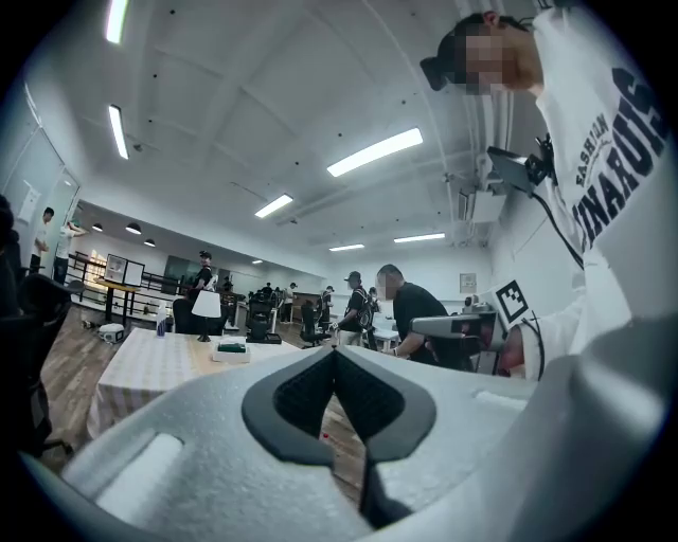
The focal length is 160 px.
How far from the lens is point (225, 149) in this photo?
2.410 meters

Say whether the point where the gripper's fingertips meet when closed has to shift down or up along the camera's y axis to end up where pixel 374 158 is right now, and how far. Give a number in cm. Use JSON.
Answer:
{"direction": "up", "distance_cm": 139.4}

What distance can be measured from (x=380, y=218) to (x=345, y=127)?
247.9cm

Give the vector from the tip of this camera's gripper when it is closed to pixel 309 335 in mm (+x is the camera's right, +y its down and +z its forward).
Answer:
(-528, 1281, 2943)

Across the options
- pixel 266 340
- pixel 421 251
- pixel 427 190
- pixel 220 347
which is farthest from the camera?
pixel 421 251

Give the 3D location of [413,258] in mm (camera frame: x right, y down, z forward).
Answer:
(2452, -311, 4753)

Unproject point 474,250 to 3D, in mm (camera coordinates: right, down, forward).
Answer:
(4044, -537, 3827)

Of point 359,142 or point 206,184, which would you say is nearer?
point 359,142

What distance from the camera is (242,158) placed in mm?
2663

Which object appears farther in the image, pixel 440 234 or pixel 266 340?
pixel 440 234

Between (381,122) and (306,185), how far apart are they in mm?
2054

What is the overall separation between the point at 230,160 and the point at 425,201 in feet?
14.319

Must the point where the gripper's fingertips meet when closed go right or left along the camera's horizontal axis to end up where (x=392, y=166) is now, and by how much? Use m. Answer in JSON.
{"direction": "right", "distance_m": 1.022}

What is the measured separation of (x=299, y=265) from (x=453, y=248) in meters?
5.022

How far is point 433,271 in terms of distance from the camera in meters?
4.379

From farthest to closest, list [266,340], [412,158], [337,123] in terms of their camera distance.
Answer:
[412,158] → [337,123] → [266,340]

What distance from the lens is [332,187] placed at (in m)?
3.328

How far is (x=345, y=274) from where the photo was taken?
5877 mm

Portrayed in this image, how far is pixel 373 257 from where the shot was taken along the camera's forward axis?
5.454m

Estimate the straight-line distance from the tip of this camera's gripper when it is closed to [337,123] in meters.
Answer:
2.921

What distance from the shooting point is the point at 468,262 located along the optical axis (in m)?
3.877

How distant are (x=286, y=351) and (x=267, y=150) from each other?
10.996 feet

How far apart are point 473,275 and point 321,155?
490.0 cm

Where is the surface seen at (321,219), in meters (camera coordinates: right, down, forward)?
(-0.416, -1.431, 4.539)

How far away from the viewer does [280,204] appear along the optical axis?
9.136 feet

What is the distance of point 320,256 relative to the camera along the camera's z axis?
6359 millimetres

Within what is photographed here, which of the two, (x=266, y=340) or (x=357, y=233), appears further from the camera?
(x=357, y=233)
